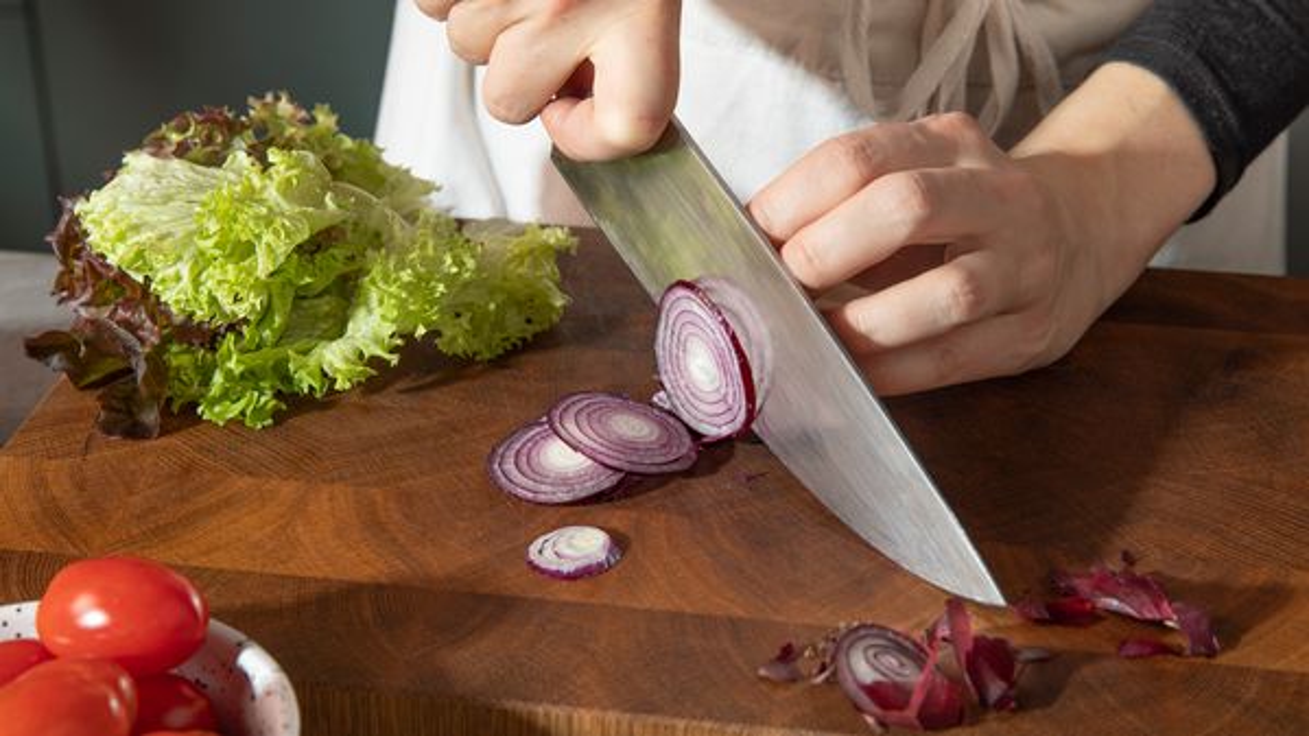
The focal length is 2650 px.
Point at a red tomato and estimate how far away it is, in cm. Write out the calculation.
Position in the image: (123, 614)
Opposite edges: (40, 606), (208, 623)
Size in the image = sqrt((208 - 40)^2 + (623 - 606)^2) = 169 px
Physical size: about 4.6 cm
Depth = focal length * physical size / size in the image = 2650 * 4.6 / 169 = 72.1 cm
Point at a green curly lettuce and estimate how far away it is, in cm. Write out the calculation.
Position in the image: (278, 271)
Opposite edges: (60, 280), (571, 245)
Size in the image = sqrt((571 - 60)^2 + (280 - 245)^2) = 512 px
Physical size: about 18.0 cm
Depth = focal length * physical size / size in the image = 2650 * 18.0 / 512 = 93.2 cm
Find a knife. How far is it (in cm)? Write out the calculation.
Position in the image: (805, 357)
Opposite edges: (556, 151), (980, 601)
Size in the image = sqrt((980 - 556)^2 + (601 - 151)^2) = 618 px
Physical size: about 20.2 cm
Depth = focal length * physical size / size in the image = 2650 * 20.2 / 618 = 86.6 cm
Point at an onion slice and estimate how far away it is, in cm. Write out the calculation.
Position in the image: (702, 363)
Opposite edges: (674, 282), (728, 435)
Size in the image = sqrt((728 - 674)^2 + (435 - 282)^2) = 162 px
Physical size: about 5.4 cm
Depth = focal length * physical size / size in the image = 2650 * 5.4 / 162 = 88.3 cm
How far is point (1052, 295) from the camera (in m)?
0.94
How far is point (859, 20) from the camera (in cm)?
106.1
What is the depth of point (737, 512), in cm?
86.2
